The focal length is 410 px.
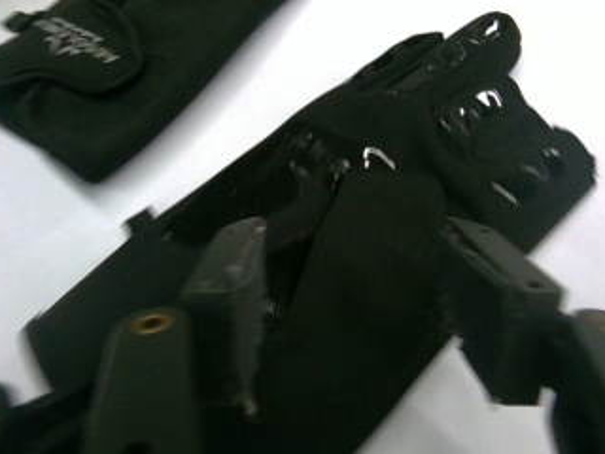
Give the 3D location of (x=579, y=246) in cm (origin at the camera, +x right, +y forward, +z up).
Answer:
(9.7, 13.9, -0.7)

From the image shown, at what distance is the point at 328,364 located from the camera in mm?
98

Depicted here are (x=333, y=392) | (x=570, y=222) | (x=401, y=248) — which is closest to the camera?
(x=333, y=392)

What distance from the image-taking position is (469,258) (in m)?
0.078

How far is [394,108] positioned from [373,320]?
89mm

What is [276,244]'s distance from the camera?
0.118 m

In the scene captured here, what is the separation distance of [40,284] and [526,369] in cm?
14.6

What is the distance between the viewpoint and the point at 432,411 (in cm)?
11.6

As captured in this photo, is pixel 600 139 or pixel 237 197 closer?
pixel 237 197

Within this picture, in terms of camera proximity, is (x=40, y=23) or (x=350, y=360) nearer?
(x=350, y=360)

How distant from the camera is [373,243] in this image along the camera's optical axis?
0.117m

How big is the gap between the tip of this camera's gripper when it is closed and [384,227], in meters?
0.016

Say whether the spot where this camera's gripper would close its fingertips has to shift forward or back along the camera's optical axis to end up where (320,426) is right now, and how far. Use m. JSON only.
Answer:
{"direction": "back", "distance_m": 0.019}

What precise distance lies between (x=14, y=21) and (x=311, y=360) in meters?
0.194

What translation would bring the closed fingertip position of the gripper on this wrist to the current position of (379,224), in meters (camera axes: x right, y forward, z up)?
(0.010, 0.011, 0.007)

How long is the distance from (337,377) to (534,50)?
0.577 ft

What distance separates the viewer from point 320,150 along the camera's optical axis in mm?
148

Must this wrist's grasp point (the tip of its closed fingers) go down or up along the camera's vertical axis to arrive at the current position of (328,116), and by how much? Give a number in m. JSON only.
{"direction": "up", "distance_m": 0.049}

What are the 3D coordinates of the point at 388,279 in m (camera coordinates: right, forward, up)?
(0.023, 0.109, -0.014)

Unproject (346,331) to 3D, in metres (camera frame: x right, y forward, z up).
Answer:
(0.011, 0.101, -0.026)

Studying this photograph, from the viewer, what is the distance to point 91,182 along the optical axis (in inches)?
6.21

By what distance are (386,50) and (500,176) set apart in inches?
3.10

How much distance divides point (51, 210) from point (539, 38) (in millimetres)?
222

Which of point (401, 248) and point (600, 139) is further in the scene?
point (600, 139)

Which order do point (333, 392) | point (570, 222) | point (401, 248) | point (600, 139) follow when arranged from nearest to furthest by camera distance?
point (333, 392) → point (401, 248) → point (570, 222) → point (600, 139)

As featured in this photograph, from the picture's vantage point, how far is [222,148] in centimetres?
16.4

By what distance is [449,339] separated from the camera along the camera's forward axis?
0.336 ft
